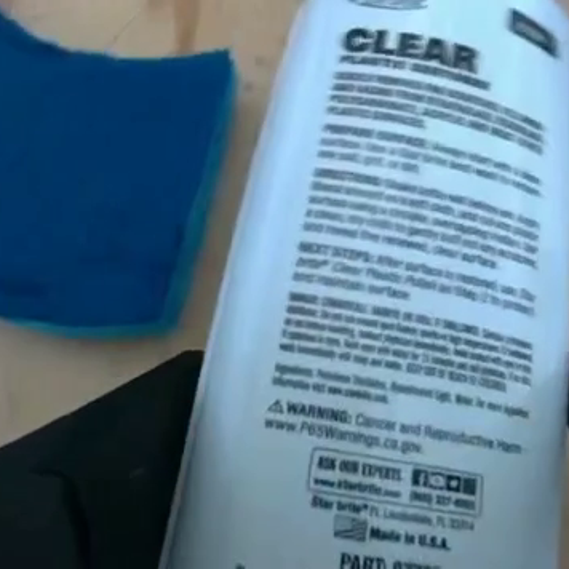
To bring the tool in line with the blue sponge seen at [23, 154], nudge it left.
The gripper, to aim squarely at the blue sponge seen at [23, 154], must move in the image up.
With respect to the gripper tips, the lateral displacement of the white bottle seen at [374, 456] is 0.5 cm left.
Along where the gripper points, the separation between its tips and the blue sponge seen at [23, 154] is 2.3 cm.
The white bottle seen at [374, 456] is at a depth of 7.7 cm.
